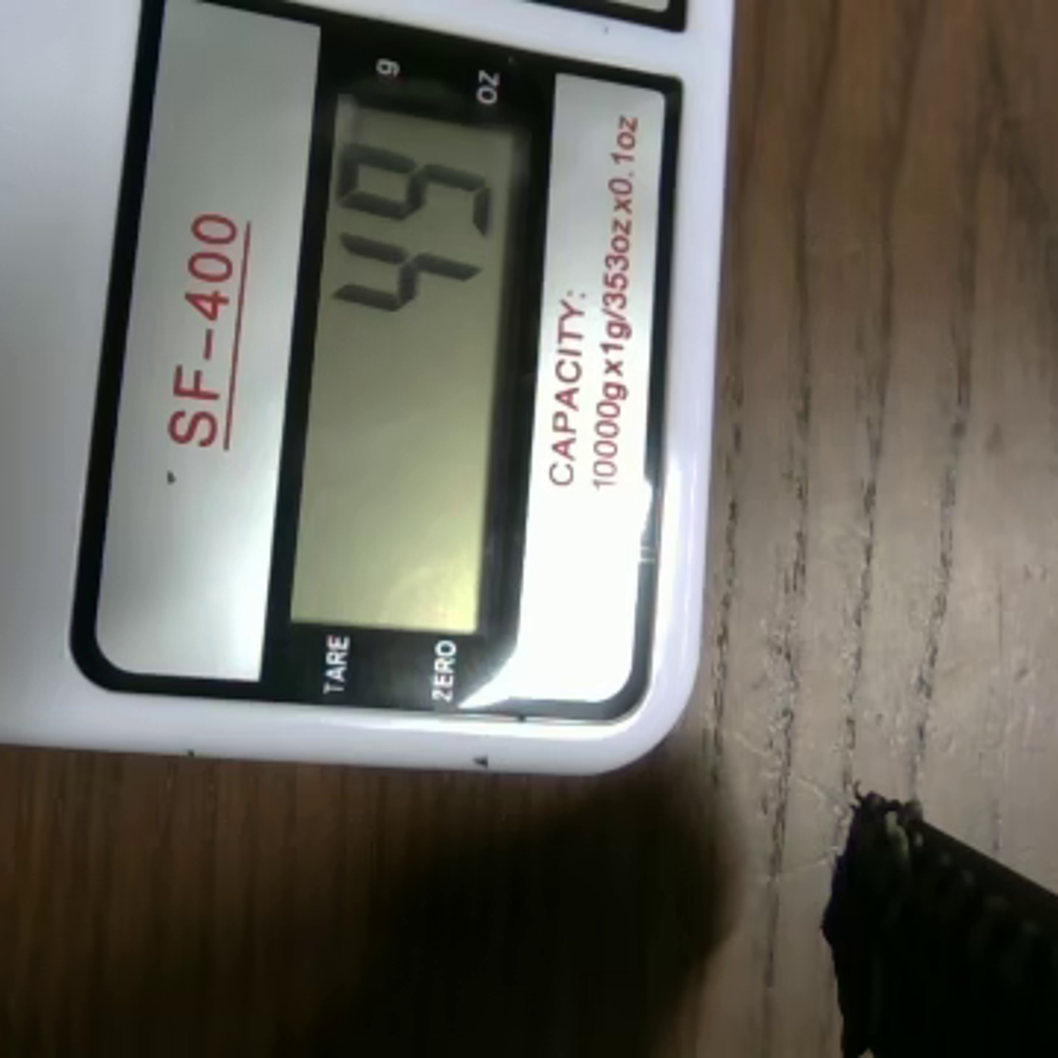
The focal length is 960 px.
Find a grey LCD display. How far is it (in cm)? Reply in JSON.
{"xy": [421, 239], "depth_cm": 9.7}
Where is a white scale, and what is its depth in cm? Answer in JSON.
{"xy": [101, 407], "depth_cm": 9.0}
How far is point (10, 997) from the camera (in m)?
0.105
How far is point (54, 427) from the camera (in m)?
0.089
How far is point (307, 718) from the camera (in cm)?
9.0
